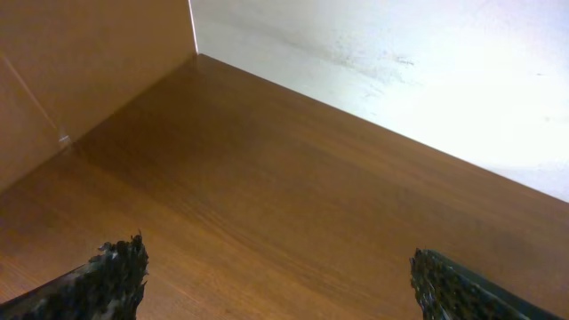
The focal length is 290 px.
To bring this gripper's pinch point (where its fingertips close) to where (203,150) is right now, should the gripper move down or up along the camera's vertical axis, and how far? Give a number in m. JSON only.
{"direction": "up", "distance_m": 0.054}

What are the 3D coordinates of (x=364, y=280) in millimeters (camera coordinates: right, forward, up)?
(128, 462, -193)

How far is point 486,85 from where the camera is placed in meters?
0.530

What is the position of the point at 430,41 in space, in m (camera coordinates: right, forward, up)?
(0.267, 0.525, 0.219)

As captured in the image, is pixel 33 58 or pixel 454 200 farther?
pixel 454 200

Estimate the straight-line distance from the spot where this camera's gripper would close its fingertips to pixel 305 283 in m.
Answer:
0.389

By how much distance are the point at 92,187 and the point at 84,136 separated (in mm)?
135

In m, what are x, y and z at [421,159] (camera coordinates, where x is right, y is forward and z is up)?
(0.306, 0.644, 0.002)

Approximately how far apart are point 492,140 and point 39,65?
0.852 metres

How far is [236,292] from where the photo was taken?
431 mm

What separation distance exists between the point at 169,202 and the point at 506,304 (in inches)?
20.40

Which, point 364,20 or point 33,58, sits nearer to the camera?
point 33,58

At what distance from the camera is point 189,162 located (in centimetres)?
57.2

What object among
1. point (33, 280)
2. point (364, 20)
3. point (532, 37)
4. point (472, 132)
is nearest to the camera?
point (33, 280)

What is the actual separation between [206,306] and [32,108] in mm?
439

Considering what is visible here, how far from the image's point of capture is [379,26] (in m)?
0.549

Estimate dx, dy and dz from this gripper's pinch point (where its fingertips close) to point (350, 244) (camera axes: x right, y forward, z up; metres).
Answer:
(0.114, 0.403, -0.112)

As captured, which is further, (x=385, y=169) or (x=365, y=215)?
(x=385, y=169)

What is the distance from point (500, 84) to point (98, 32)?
0.749m

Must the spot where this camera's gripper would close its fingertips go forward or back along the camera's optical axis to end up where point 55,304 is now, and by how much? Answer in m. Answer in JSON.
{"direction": "back", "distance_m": 0.033}

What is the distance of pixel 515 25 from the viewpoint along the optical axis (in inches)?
17.93

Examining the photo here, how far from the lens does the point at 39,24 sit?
0.449m

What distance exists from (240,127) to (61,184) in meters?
0.349

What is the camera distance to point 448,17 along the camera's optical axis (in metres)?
0.488

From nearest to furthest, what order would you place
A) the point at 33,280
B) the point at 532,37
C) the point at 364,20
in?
the point at 33,280 → the point at 532,37 → the point at 364,20

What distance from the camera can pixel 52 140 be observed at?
53.5 cm

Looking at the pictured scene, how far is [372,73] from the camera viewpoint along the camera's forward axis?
61.6cm
